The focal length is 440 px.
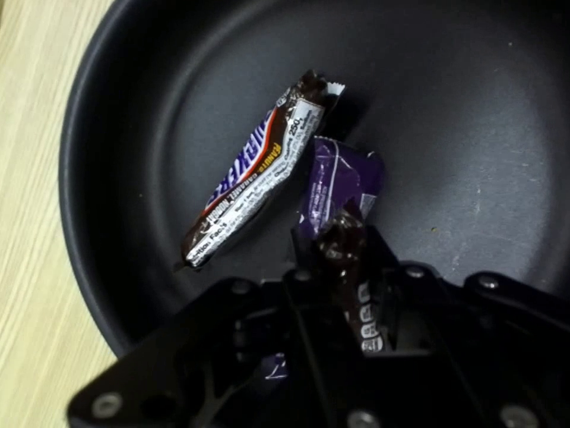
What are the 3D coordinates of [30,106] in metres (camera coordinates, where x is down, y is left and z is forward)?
(-0.074, 0.175, 0.288)

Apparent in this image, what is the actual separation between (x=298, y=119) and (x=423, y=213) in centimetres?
8.6

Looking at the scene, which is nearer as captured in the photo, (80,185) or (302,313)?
(302,313)

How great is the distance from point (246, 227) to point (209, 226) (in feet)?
0.10

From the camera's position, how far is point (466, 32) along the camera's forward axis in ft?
0.72

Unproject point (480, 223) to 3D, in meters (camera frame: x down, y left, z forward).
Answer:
(0.005, -0.102, 0.236)

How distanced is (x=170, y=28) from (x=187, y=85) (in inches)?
1.37

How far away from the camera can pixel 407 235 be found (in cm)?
24.5

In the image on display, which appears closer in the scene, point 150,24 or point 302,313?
point 302,313

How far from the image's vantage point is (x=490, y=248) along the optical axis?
23.8 cm

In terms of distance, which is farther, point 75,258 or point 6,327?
point 6,327

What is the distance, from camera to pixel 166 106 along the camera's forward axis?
25.8cm

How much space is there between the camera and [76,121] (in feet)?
0.72

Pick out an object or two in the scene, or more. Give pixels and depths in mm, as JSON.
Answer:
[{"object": "purple-wrapped bar", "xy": [335, 178], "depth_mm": 209}, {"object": "brown-wrapped bar", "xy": [349, 274], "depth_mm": 152}, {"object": "black frying pan", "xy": [465, 178], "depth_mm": 233}]

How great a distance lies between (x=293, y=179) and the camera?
0.829 ft

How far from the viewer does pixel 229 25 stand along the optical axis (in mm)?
243

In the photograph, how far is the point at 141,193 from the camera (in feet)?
0.89

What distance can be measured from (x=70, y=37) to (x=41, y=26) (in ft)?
0.08
